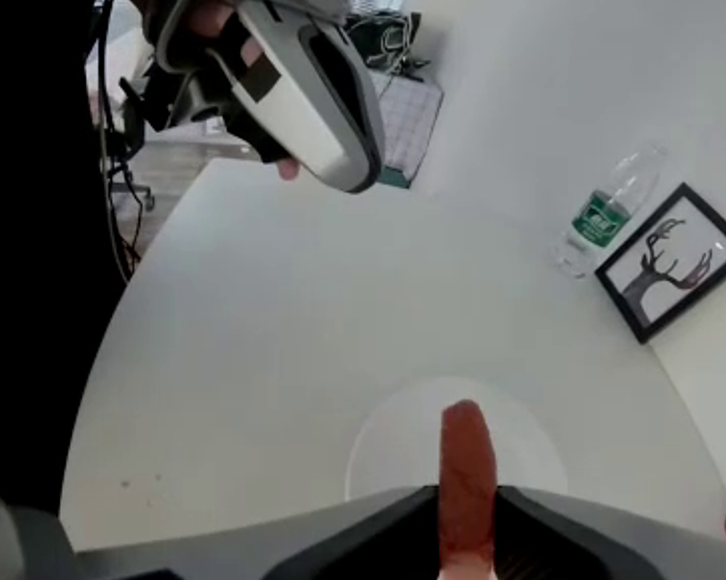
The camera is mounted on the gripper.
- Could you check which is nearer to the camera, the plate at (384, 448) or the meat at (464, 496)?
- The meat.
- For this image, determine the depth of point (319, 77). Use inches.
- 5.1 inches.
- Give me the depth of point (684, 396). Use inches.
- 9.2 inches.
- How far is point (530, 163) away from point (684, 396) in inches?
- 24.4 inches.
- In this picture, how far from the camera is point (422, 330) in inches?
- 10.2 inches.
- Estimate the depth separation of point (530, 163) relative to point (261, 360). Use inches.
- 16.9 inches.
